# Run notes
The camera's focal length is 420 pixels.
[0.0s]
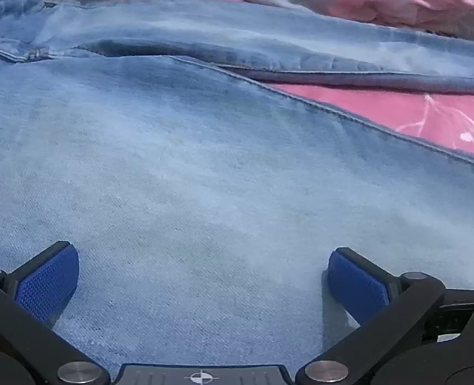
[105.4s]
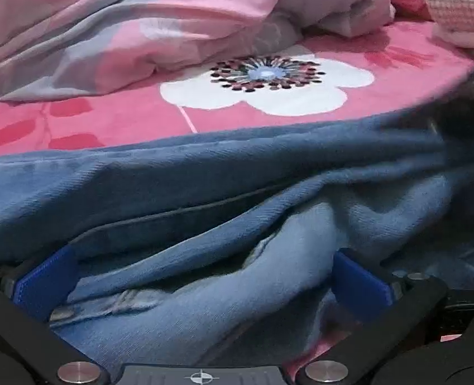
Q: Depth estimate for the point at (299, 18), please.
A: 0.557 m
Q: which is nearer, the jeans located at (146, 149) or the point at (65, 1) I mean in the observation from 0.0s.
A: The jeans located at (146, 149)
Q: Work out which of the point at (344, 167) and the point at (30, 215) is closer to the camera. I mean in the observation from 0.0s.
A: The point at (30, 215)
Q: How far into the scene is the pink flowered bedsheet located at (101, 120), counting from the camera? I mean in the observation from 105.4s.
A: 0.374 m
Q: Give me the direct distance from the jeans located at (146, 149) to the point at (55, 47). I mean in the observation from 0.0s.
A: 0.138 m
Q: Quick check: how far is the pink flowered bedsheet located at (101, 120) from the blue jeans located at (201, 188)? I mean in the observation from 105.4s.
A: 0.268 m
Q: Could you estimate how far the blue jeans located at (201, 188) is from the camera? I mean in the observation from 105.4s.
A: 0.140 m
